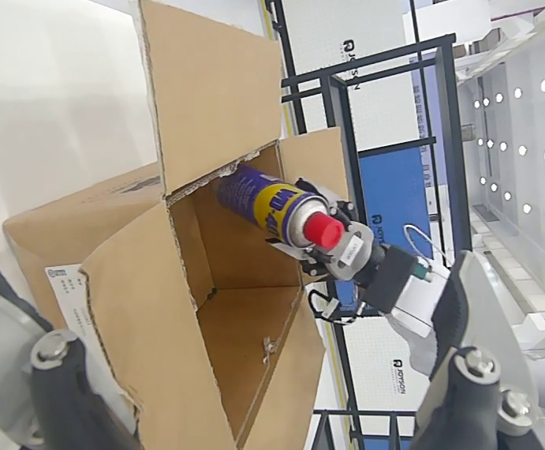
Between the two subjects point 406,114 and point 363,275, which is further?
point 406,114

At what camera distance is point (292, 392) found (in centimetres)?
44.0

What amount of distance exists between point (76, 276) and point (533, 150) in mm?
6716

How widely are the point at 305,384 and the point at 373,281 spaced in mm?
162

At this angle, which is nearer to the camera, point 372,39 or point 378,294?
point 378,294

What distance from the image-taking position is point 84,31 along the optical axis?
42.8cm

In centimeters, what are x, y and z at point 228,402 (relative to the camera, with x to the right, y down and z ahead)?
(-4.5, 17.8, 37.1)

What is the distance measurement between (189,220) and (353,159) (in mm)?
1012

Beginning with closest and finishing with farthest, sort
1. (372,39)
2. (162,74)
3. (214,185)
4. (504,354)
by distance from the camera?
1. (504,354)
2. (162,74)
3. (214,185)
4. (372,39)

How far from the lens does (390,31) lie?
301.3cm

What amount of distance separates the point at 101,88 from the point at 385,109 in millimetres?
2996

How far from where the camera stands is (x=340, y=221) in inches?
17.63

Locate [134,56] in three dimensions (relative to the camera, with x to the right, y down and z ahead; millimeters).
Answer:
(-185, -226, 509)

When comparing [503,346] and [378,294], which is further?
[378,294]

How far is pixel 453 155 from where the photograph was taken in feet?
3.609

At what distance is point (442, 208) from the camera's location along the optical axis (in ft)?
10.386

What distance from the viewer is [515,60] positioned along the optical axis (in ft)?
17.988

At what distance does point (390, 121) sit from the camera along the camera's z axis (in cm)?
312.2

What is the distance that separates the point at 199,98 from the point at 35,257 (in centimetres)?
18.9

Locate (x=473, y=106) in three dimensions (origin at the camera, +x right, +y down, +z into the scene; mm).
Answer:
(3251, -1921, 6074)

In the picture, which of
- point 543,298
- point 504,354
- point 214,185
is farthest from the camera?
point 543,298

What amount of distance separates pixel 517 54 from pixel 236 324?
21.770ft

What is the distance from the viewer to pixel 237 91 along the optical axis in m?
0.344
